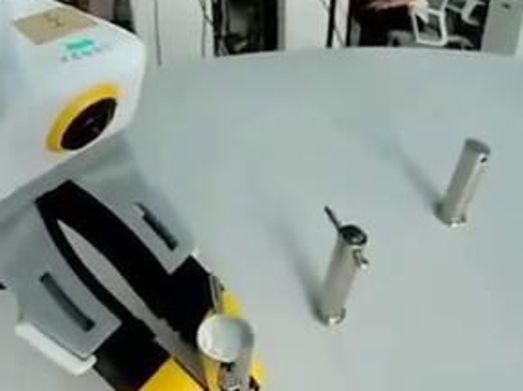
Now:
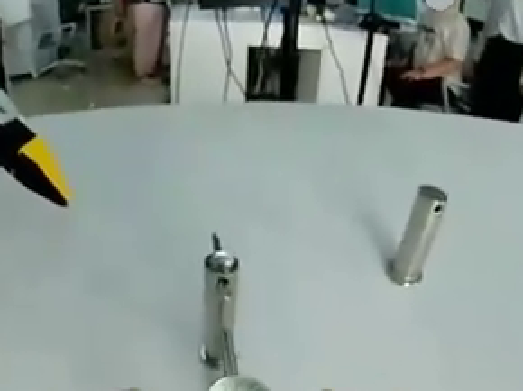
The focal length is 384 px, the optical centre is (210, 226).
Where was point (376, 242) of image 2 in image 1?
[418, 186]
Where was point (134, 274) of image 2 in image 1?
[220, 251]
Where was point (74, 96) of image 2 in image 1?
hidden
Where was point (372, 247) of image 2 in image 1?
[417, 191]
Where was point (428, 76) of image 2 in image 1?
[394, 4]
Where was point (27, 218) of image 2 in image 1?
hidden
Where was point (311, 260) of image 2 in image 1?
[372, 211]
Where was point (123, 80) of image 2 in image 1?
hidden
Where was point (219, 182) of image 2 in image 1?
[260, 143]
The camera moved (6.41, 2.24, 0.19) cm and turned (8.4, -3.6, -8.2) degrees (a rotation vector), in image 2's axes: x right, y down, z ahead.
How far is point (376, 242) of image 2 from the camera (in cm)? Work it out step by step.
Same point in image 1: (418, 186)
Lens distortion: too large to triangulate
Estimated depth ~ 26.4 cm
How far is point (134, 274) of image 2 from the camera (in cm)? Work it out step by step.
Same point in image 1: (220, 251)
Lens distortion: small
With the camera's turn undone = (220, 251) rotated by (-8.4, 3.6, 8.2) degrees = (237, 311)
Parallax in x = 237 - 134 = 103 px
Pixels from centre = 237 - 210 = 27 px
Depth = (focal length * move right - pixels from centre * move ahead) / parallax = (384 * 6.41 - 27 * 0.19) / 103 = (2461.44 - 5.13) / 103 = 2456.31 / 103 = 23.8 cm
